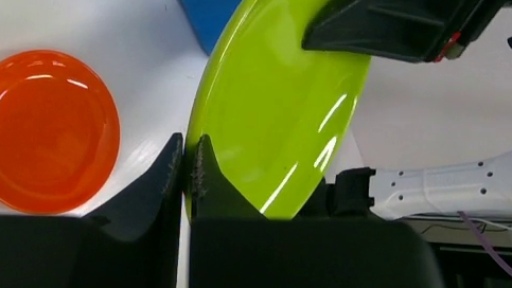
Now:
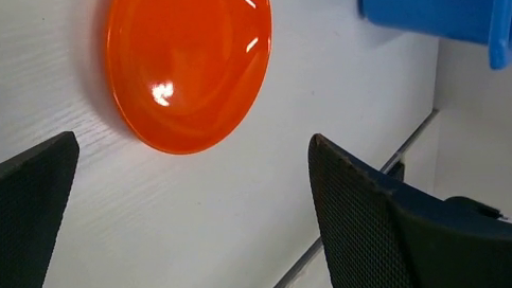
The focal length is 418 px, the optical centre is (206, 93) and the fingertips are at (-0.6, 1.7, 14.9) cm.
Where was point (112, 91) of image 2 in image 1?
out of view
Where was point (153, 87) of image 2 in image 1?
[29, 179]
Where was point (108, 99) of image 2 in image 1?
out of view
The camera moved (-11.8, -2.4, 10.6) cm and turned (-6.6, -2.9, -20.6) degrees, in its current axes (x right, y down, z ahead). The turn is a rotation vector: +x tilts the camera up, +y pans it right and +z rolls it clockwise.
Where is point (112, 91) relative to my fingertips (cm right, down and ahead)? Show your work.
In image 1: out of view, so can't triangulate
Depth by eye ≈ 24.0 cm
Right of the camera = (x - centre x) × depth / focal length = (112 - 206) × 24.0 / 418 = -5.4 cm
Down from the camera = (y - centre y) × depth / focal length = (91 - 93) × 24.0 / 418 = -0.1 cm
Offset = (right, down, depth) - fingertips = (-5.4, -0.1, 24.0) - (-0.6, 1.7, 14.9) = (-4.8, -1.8, 9.1) cm
Is that point where the fingertips would close? no
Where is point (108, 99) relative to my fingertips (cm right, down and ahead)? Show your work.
In image 1: out of view, so can't triangulate
Depth by eye ≈ 24.8 cm
Right of the camera = (x - centre x) × depth / focal length = (108 - 206) × 24.8 / 418 = -5.8 cm
Down from the camera = (y - centre y) × depth / focal length = (99 - 93) × 24.8 / 418 = 0.4 cm
Offset = (right, down, depth) - fingertips = (-5.8, 0.4, 24.8) - (-0.6, 1.7, 14.9) = (-5.2, -1.3, 9.9) cm
Is that point where the fingertips would close? no
